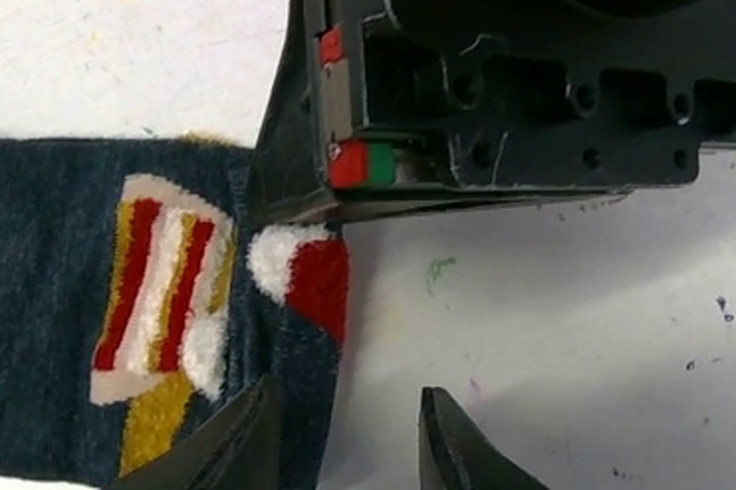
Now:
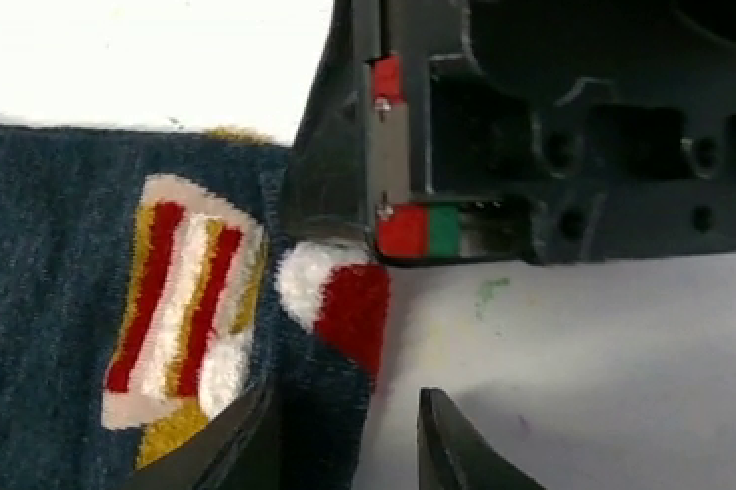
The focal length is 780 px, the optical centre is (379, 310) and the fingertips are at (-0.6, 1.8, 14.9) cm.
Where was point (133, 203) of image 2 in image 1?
[115, 201]
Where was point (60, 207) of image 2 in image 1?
[47, 207]
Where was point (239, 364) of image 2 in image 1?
[216, 338]
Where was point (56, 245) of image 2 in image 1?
[44, 241]
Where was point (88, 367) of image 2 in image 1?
[76, 350]
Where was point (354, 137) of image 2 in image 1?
[310, 124]
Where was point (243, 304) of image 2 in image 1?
[217, 286]
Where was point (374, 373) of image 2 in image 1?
[341, 341]
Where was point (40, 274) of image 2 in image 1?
[30, 268]
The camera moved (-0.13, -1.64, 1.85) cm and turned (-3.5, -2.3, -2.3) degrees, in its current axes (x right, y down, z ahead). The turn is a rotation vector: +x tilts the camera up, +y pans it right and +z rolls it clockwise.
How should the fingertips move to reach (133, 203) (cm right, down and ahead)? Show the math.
Match in image 1: (115, 201)
Lens distortion: small
Without the rotation = (115, 201) rotated by (3.5, 2.3, 2.3) degrees = (152, 144)
Parallax in y = 144 - 203 = -59 px
Pixels from centre = 144 - 310 = -166 px
Depth = (focal length · move down - pixels from centre · move ahead) / parallax = (780 · (-1.64) - (-166) · 1.85) / (-59) = (-1279.2 - (-307.1)) / (-59) = -972.1 / (-59) = 16.5 cm
Right of the camera = (x - centre x) · depth / focal length = (133 - 379) · 16.5 / 780 = -5.2 cm
Down from the camera = (y - centre y) · depth / focal length = (203 - 310) · 16.5 / 780 = -2.3 cm
Offset = (right, down, depth) - fingertips = (-5.2, -2.3, 16.5) - (-0.6, 1.8, 14.9) = (-4.6, -4.1, 1.6) cm
Between the fingers? no
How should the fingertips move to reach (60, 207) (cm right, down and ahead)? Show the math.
Match in image 1: (47, 207)
Lens distortion: small
Without the rotation = (47, 207) rotated by (3.5, 2.3, 2.3) degrees = (85, 148)
Parallax in y = 148 - 207 = -59 px
Pixels from centre = 148 - 310 = -162 px
Depth = (focal length · move down - pixels from centre · move ahead) / parallax = (780 · (-1.64) - (-162) · 1.85) / (-59) = (-1279.2 - (-299.7)) / (-59) = -979.5 / (-59) = 16.6 cm
Right of the camera = (x - centre x) · depth / focal length = (60 - 379) · 16.6 / 780 = -6.8 cm
Down from the camera = (y - centre y) · depth / focal length = (207 - 310) · 16.6 / 780 = -2.2 cm
Offset = (right, down, depth) - fingertips = (-6.8, -2.2, 16.6) - (-0.6, 1.8, 14.9) = (-6.2, -4.0, 1.7) cm
Between the fingers? no
